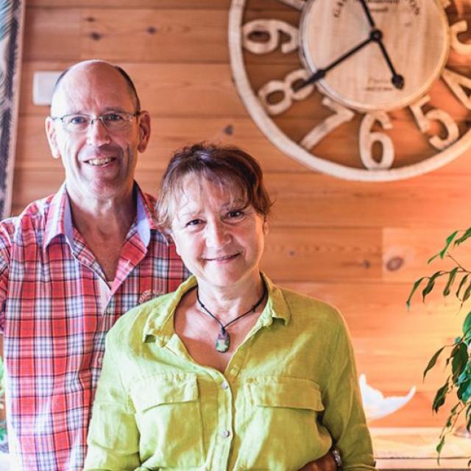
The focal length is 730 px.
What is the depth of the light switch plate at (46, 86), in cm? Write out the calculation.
Opposite edges: (46, 70), (46, 105)
Real span: about 10.5 cm
Apparent span = 105 - 70 = 35 px
Depth = focal length * real span / apparent span = 730 * 10.5 / 35 = 219.0 cm
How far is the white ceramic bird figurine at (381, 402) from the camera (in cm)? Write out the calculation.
Opposite edges: (360, 390), (416, 390)
Real span: about 15.4 cm
Apparent span = 416 - 360 = 56 px
Depth = focal length * real span / apparent span = 730 * 15.4 / 56 = 200.8 cm
